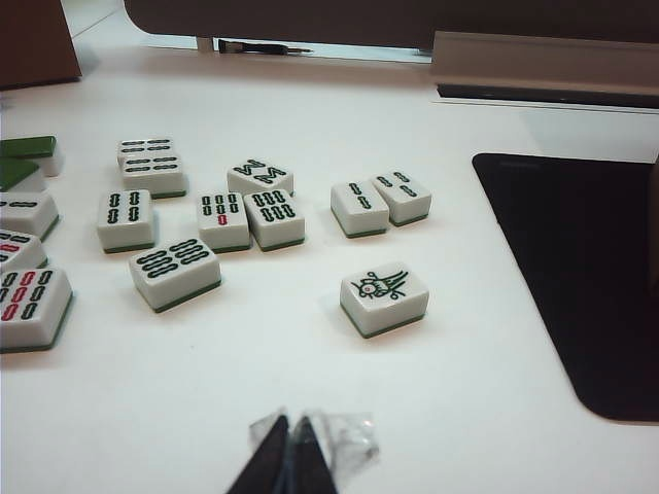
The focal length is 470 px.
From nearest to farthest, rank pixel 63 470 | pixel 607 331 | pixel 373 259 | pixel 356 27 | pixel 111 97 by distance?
1. pixel 63 470
2. pixel 607 331
3. pixel 373 259
4. pixel 111 97
5. pixel 356 27

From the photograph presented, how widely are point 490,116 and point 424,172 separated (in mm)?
172

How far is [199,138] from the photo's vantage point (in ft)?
1.510

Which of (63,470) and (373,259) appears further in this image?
(373,259)

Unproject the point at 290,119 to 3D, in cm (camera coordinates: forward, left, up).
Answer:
(50.6, 5.1, 13.9)

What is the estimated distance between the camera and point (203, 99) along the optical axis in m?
0.539

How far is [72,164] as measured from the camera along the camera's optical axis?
40.7cm

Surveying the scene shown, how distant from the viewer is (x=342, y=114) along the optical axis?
527mm

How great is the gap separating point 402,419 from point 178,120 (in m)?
0.392

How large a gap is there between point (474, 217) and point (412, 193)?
0.058 metres

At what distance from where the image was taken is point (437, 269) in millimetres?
320

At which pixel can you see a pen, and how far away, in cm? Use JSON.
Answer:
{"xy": [262, 46], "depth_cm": 68.9}

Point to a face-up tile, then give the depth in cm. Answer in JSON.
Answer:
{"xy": [384, 297], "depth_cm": 26.3}

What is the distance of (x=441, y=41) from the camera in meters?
0.628

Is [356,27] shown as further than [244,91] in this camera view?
Yes

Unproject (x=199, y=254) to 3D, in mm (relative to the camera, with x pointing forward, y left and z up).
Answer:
(285, 85, -4)

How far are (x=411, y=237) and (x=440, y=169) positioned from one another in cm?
11.6

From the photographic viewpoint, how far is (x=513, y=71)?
652mm

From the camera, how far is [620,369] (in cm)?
25.8
